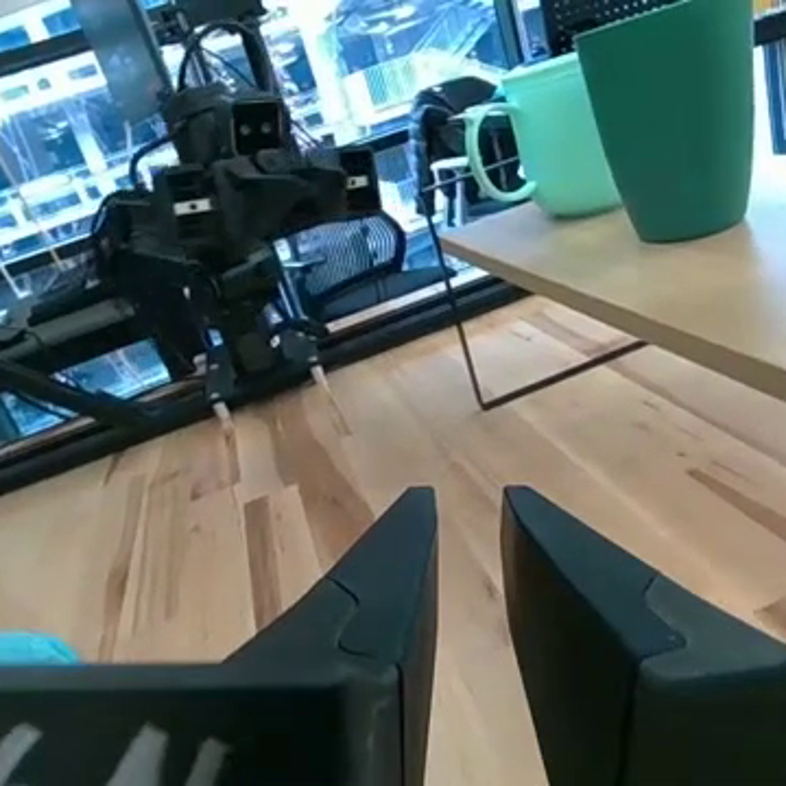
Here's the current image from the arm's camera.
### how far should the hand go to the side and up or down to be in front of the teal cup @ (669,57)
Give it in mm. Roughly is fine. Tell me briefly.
Move 103 mm right and 86 mm up to align with the teal cup @ (669,57).

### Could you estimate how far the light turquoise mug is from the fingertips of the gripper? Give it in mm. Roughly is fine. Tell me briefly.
Close to 375 mm.

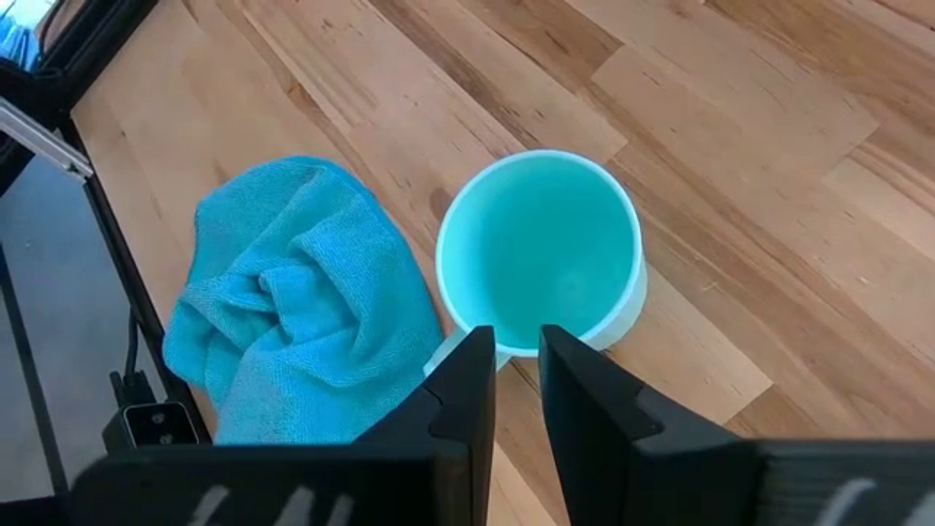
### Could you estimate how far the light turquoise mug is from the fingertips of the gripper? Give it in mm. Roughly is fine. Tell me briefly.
Close to 172 mm.

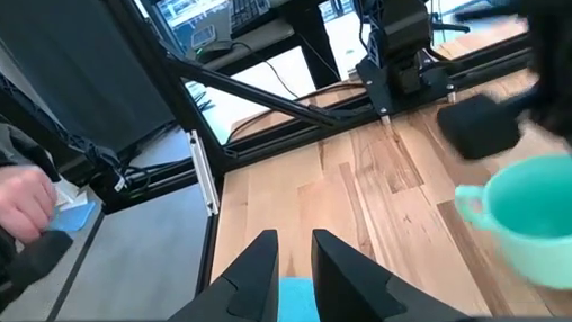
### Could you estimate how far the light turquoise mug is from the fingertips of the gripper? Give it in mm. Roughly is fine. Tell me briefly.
Close to 344 mm.

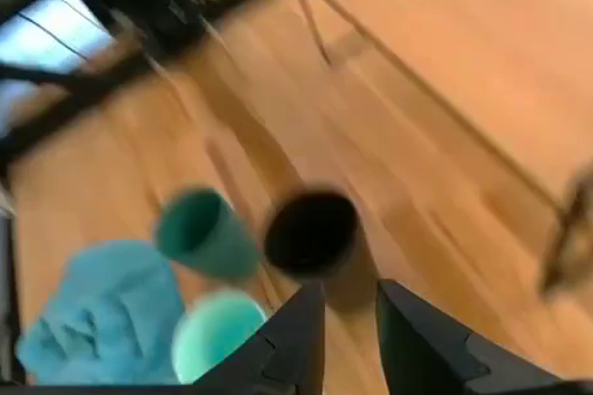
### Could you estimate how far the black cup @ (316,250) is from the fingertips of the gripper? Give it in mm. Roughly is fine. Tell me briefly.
Close to 248 mm.

